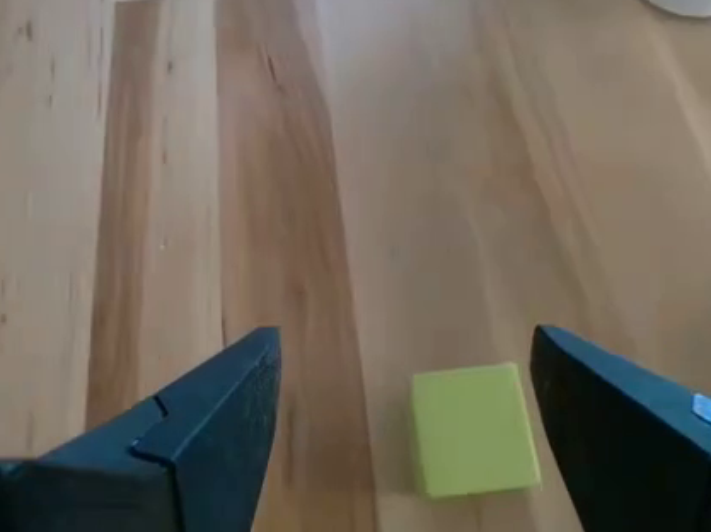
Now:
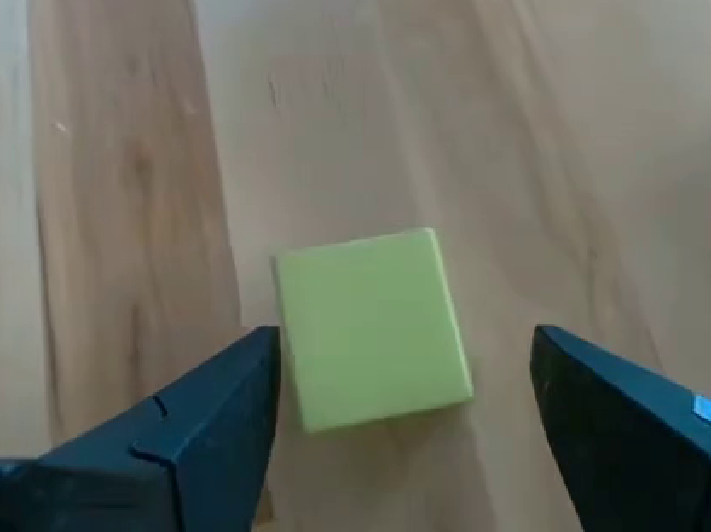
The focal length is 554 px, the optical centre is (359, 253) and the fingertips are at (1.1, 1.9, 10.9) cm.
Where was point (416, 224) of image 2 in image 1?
[498, 360]
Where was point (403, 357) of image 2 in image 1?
[495, 454]
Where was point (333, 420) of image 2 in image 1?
[446, 491]
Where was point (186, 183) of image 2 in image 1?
[330, 310]
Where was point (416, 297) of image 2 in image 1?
[504, 415]
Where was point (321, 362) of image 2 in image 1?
[441, 455]
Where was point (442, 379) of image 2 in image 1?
[519, 470]
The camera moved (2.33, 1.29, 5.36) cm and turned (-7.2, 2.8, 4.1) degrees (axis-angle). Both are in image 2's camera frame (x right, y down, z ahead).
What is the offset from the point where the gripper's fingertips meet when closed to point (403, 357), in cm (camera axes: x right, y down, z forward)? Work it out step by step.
In image 1: (495, 454)
Lens distortion: small
With the camera's turn undone = (495, 454) rotated by (7.2, -2.8, -4.1) degrees = (473, 368)
Disparity in x = 473 - 403 = 70 px
Pixels from centre = 473 - 359 = 114 px
Depth = (focal length * move right - pixels from centre * move ahead) / disparity = (554 * 2.33 - 114 * 5.36) / 70 = (1290.82 - 611.04) / 70 = 679.78 / 70 = 9.7 cm
Right of the camera = (x - centre x) * depth / focal length = (403 - 359) * 9.7 / 554 = 0.8 cm
Down from the camera = (y - centre y) * depth / focal length = (357 - 253) * 9.7 / 554 = 1.8 cm
Offset = (right, down, depth) - fingertips = (0.8, 1.8, 9.7) - (1.1, 1.9, 10.9) = (-0.3, -0.1, -1.2) cm
If I closed now, would that point be between the fingertips? yes
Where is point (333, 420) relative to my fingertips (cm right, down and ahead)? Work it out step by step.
In image 1: (446, 491)
Lens distortion: small
With the camera's turn undone = (446, 491) rotated by (7.2, -2.8, -4.1) degrees = (429, 406)
Disparity in x = 429 - 333 = 96 px
Pixels from centre = 429 - 359 = 70 px
Depth = (focal length * move right - pixels from centre * move ahead) / disparity = (554 * 2.33 - 70 * 5.36) / 96 = (1290.82 - 375.2) / 96 = 915.62 / 96 = 9.5 cm
Right of the camera = (x - centre x) * depth / focal length = (333 - 359) * 9.5 / 554 = -0.4 cm
Down from the camera = (y - centre y) * depth / focal length = (420 - 253) * 9.5 / 554 = 2.9 cm
Offset = (right, down, depth) - fingertips = (-0.4, 2.9, 9.5) - (1.1, 1.9, 10.9) = (-1.5, 1.0, -1.4) cm
If I closed now, would that point be between the fingertips? yes
